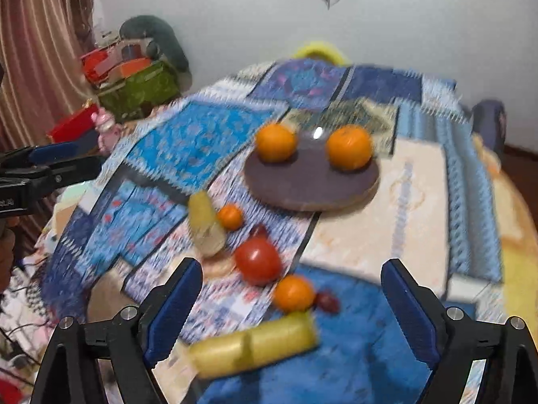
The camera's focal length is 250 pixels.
Operator: Does the red tomato near (258, 262) measure narrower than 30 mm? Reply YES or NO.
Robot: NO
Operator: Where the red tomato near (258, 262) currently is, that's where the small orange near (294, 294) should go; what's the move in the camera's left/right, up/down and forward/back directions?
Robot: left: 33 mm, up: 24 mm, forward: 20 mm
